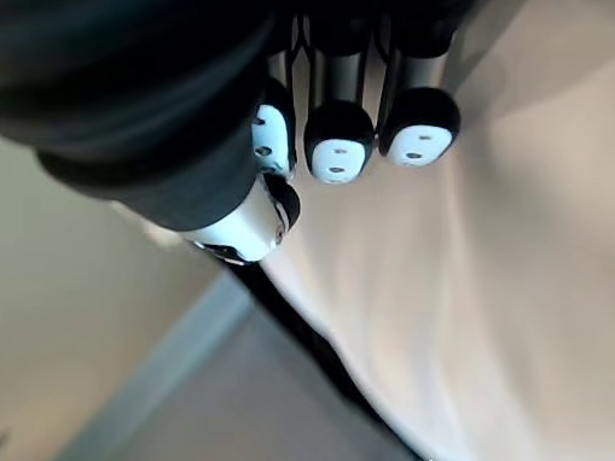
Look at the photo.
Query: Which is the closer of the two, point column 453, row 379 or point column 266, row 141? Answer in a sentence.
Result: Point column 266, row 141 is closest.
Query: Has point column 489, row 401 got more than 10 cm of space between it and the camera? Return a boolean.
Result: True
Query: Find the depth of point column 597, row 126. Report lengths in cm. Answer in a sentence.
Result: Its depth is about 10.5 cm.
